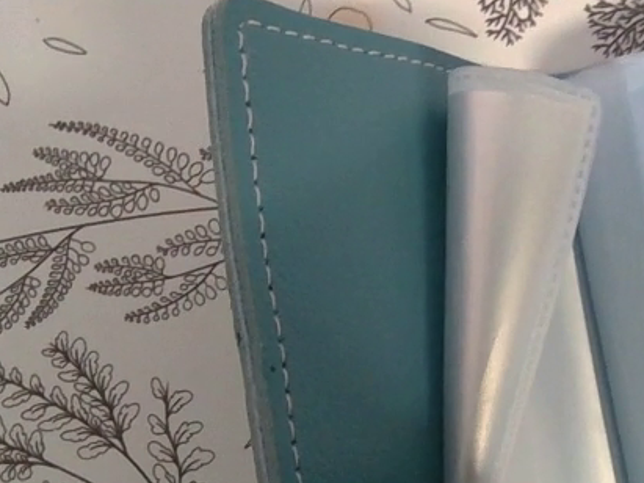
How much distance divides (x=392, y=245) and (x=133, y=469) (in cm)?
6.3

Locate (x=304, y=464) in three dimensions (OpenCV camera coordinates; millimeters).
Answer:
(-2, 25, 75)

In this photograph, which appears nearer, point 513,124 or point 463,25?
point 513,124

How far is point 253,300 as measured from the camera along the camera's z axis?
0.07 metres

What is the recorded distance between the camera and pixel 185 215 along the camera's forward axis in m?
0.12

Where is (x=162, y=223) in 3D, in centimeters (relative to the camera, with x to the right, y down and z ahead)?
(-2.8, -0.3, 12.1)

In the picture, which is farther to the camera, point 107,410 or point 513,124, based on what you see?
point 107,410

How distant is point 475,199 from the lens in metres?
0.09

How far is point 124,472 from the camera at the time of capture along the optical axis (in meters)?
0.12

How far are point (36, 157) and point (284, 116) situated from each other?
0.06 meters

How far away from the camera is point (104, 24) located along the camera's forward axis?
12.6 cm

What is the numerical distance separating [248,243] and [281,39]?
0.03 metres

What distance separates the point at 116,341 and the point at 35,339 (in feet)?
0.04

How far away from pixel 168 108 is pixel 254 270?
5.9 cm

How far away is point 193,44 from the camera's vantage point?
0.13 m

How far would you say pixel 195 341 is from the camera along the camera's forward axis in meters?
0.12

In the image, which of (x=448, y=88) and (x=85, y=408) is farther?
(x=85, y=408)

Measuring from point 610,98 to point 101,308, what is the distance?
9.8 centimetres

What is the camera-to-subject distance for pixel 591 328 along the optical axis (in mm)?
122

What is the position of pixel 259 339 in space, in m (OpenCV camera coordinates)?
(-0.007, 0.011, 0.075)

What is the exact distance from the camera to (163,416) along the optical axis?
11.6 cm
